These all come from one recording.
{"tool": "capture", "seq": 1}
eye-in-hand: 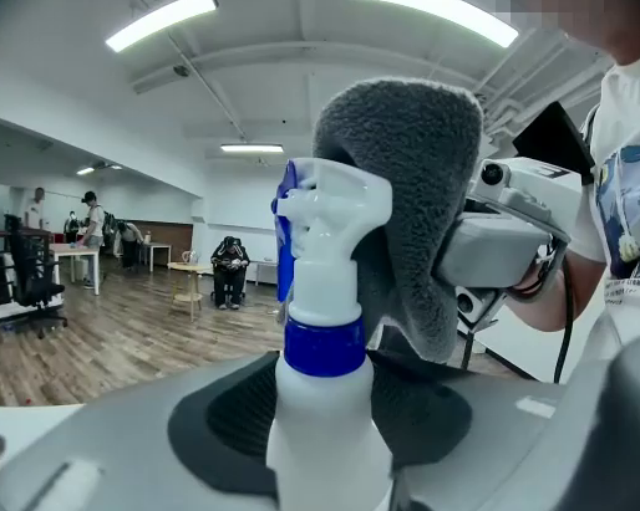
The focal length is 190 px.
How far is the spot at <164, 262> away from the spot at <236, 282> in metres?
3.4
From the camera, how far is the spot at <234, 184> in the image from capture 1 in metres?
4.4
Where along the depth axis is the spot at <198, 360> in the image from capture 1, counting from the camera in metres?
1.4
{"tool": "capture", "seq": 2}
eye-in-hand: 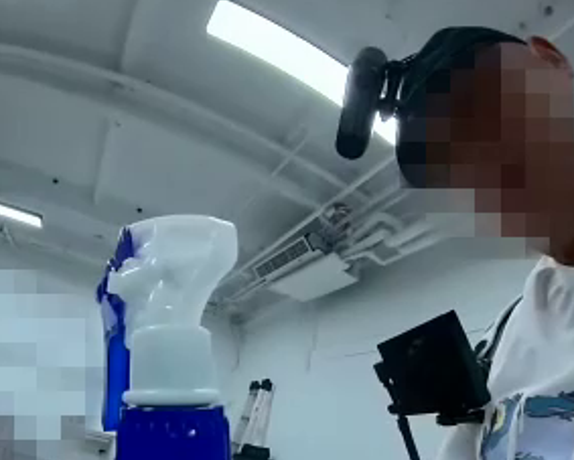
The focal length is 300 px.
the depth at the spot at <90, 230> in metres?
3.4
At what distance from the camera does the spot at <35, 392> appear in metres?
2.6
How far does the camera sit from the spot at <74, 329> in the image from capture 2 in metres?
3.3
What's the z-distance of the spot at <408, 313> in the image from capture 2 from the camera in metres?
2.8
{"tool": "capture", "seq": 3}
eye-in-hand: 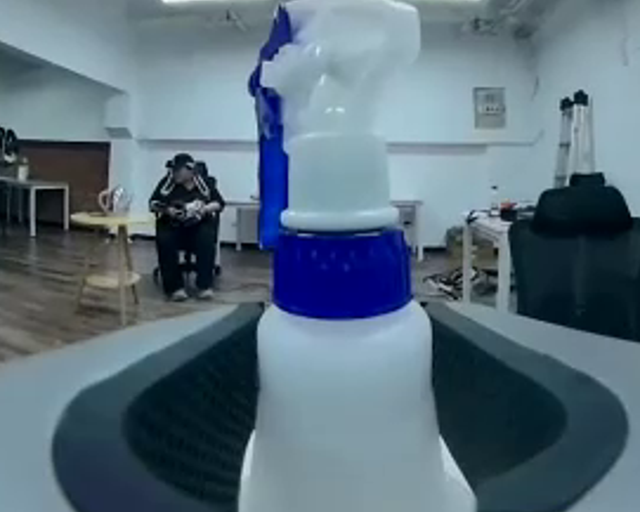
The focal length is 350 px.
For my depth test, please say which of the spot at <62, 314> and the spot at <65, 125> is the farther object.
spot at <65, 125>
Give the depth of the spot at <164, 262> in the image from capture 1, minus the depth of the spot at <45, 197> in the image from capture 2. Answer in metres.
1.5
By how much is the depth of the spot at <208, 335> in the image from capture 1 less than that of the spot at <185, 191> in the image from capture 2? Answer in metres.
1.3
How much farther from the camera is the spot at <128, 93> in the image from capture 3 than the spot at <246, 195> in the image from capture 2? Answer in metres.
0.9
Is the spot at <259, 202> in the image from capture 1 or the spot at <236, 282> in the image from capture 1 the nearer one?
spot at <236, 282> in the image from capture 1
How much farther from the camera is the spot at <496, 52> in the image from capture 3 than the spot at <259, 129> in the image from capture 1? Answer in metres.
0.5
